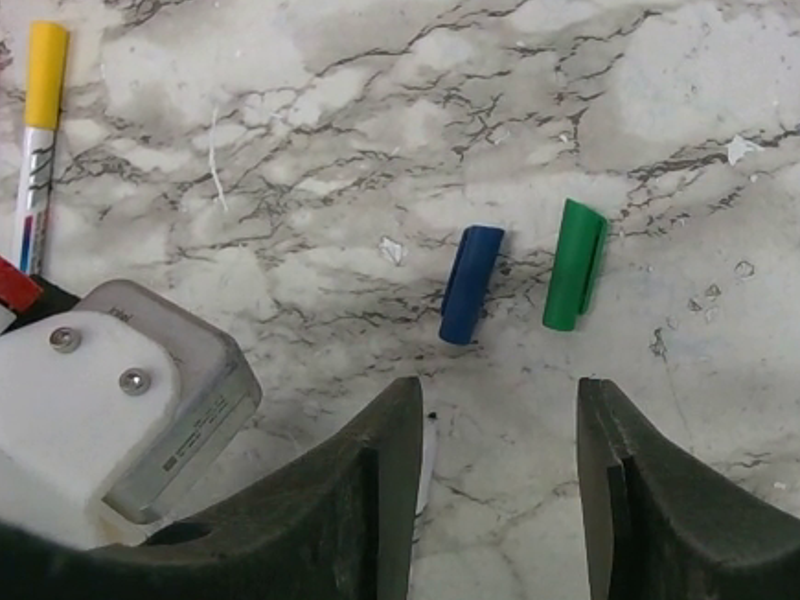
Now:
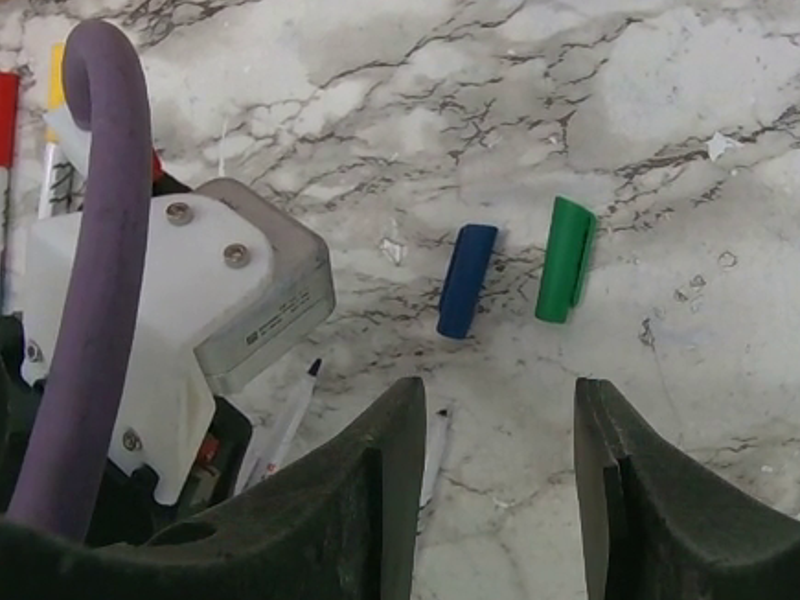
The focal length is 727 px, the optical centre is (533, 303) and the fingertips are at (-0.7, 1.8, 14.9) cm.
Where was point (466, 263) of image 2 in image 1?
[470, 267]
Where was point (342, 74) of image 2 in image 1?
[341, 62]
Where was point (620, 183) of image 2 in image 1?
[634, 185]
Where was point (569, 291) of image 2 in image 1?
[577, 298]
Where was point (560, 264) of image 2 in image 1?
[568, 269]
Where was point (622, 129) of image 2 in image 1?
[637, 129]
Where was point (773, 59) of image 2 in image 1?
[798, 59]
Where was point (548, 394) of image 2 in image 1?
[554, 403]
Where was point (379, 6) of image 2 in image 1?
out of view
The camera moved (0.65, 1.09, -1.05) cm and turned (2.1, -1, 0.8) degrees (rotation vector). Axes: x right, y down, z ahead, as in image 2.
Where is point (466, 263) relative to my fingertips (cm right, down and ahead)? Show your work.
Match in image 1: (470, 267)
Lens distortion: small
With the camera's turn undone = (470, 267) rotated by (-2.1, 1, -0.8) degrees = (483, 294)
Parallax in y = 294 - 263 = 31 px
Pixels from centre = 294 - 303 = -9 px
Depth = (focal length · move down - pixels from centre · move ahead) / parallax = (727 · 1.09 - (-9) · (-1.05)) / 31 = (792.43 - 9.45) / 31 = 782.98 / 31 = 25.3 cm
Right of the camera = (x - centre x) · depth / focal length = (466 - 533) · 25.3 / 727 = -2.3 cm
Down from the camera = (y - centre y) · depth / focal length = (263 - 303) · 25.3 / 727 = -1.4 cm
From the fingertips = (right, down, depth) - fingertips = (-2.3, -1.4, 25.3) - (-0.7, 1.8, 14.9) = (-1.6, -3.2, 10.4) cm
Between the fingers? no
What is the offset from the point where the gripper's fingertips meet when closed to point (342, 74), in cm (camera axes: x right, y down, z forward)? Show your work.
Match in image 1: (341, 62)
Lens distortion: small
With the camera's turn undone = (341, 62) rotated by (-2.1, 1, -0.8) degrees = (353, 95)
Parallax in y = 95 - 74 = 21 px
Pixels from centre = 95 - 303 = -208 px
Depth = (focal length · move down - pixels from centre · move ahead) / parallax = (727 · 1.09 - (-208) · (-1.05)) / 21 = (792.43 - 218.4) / 21 = 574.03 / 21 = 27.3 cm
Right of the camera = (x - centre x) · depth / focal length = (342 - 533) · 27.3 / 727 = -7.2 cm
Down from the camera = (y - centre y) · depth / focal length = (74 - 303) · 27.3 / 727 = -8.6 cm
From the fingertips = (right, down, depth) - fingertips = (-7.2, -8.6, 27.3) - (-0.7, 1.8, 14.9) = (-6.5, -10.4, 12.4) cm
Between the fingers? no
